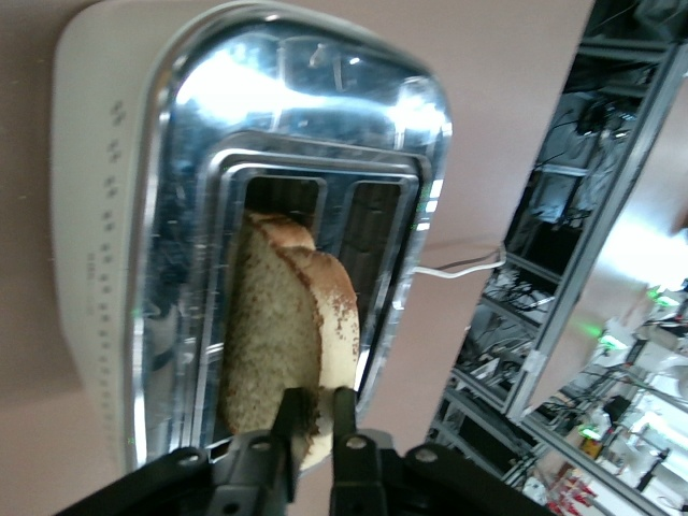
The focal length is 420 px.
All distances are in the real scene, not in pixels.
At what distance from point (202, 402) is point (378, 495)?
11.1 centimetres

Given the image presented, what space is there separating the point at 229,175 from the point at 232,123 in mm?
17

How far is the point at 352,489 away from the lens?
90mm

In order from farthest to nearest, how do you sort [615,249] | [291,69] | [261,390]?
1. [615,249]
2. [261,390]
3. [291,69]

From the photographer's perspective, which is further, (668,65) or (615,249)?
(615,249)

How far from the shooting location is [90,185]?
16.6 centimetres

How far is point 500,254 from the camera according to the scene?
71.9cm

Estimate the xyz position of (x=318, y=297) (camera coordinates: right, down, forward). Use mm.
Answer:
(-10, 13, 143)

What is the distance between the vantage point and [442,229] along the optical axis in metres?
0.575

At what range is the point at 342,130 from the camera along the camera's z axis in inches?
6.21

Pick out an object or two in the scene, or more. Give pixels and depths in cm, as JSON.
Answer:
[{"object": "brown bread", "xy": [274, 334], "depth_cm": 16.4}]

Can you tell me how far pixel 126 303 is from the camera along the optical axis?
0.139 meters

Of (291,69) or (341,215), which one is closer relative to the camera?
(291,69)

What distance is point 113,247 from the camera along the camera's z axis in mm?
143

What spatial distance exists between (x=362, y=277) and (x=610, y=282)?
148.7 centimetres

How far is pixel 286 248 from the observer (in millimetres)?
160

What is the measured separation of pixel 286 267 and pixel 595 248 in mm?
1262

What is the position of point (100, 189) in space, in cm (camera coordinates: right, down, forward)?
(-9.1, -2.6, 15.3)
